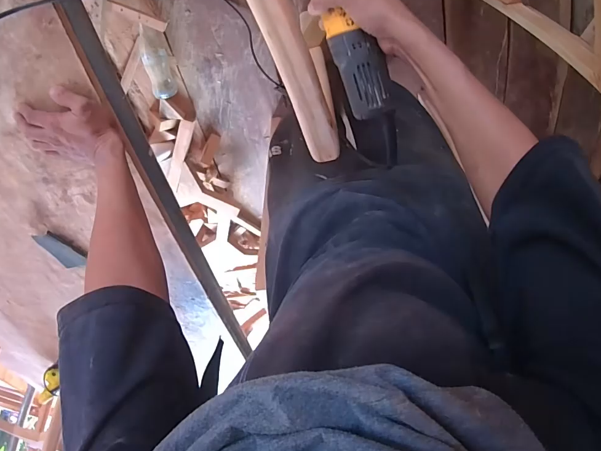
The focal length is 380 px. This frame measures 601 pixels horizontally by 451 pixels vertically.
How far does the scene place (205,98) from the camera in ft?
3.967

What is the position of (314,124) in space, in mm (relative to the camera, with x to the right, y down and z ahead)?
(23, -143, 529)

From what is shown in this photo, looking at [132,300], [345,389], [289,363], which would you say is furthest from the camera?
[132,300]

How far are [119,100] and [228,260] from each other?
1305 mm

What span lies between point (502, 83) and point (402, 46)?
113.3 cm

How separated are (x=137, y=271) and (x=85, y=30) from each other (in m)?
0.317

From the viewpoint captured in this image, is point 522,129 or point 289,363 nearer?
point 289,363

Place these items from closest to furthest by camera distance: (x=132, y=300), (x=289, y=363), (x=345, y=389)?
(x=345, y=389) → (x=289, y=363) → (x=132, y=300)

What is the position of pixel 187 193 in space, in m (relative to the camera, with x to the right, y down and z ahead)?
(-0.430, -0.123, 1.392)

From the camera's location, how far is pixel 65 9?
329mm

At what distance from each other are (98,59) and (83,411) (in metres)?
0.424

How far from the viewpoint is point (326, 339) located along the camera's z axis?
0.271 metres

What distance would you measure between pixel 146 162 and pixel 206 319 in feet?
1.406

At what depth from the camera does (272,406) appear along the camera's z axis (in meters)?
0.156

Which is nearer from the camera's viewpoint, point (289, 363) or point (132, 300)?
point (289, 363)

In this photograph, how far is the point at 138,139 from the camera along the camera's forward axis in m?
0.503

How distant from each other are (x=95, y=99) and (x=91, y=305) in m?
0.266

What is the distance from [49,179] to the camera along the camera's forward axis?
503mm

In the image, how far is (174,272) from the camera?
684mm

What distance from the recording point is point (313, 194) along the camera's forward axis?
0.662 meters

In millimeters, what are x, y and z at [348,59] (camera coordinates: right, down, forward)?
(60, -181, 388)

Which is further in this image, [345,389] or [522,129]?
[522,129]

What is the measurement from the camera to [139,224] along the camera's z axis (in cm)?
38.4
